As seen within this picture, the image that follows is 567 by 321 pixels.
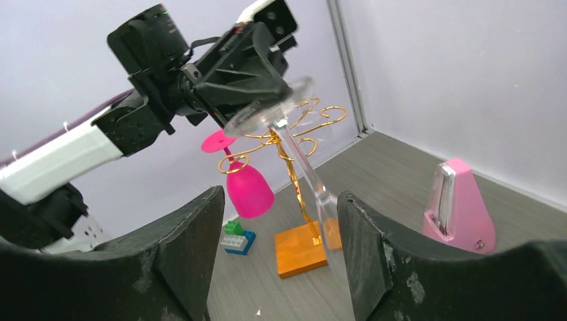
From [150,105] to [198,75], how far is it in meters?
0.109

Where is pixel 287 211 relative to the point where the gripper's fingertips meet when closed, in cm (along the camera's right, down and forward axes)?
(0.9, 12.6, 67.5)

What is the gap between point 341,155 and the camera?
94.9 cm

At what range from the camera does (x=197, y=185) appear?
0.872 m

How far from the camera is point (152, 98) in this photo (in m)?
0.326

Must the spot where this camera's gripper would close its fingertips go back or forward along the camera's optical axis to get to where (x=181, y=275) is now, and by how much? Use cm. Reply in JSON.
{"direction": "back", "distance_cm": 6.0}

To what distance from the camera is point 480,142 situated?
0.671m

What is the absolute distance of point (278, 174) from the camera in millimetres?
992

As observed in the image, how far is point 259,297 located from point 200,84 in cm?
53.2

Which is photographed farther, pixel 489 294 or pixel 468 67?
pixel 468 67

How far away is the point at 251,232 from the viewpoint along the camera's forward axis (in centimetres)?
77.7

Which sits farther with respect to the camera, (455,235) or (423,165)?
(423,165)

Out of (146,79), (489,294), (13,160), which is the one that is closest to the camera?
(489,294)

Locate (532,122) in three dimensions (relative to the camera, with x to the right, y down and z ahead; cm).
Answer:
(47.3, -7.5, 54.7)

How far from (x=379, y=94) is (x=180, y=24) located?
59.6 centimetres

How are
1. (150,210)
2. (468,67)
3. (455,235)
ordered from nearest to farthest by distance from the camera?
(455,235) → (468,67) → (150,210)

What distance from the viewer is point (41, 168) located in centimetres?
38.2

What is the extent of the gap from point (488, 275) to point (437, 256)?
1.8 centimetres

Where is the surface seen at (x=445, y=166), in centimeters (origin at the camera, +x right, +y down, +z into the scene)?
(27.1, 0.8, 48.5)

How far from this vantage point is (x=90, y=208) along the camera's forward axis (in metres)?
0.759

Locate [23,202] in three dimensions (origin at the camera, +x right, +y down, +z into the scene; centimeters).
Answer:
(-36.5, 5.8, 39.9)

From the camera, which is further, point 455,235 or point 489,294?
point 455,235

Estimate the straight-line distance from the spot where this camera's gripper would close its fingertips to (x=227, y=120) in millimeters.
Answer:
136

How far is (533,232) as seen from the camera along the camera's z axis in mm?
544

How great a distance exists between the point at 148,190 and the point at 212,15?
50.2 cm

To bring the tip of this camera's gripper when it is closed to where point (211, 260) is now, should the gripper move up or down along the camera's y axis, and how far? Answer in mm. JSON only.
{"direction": "down", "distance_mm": 27}

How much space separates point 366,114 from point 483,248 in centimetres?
59.1
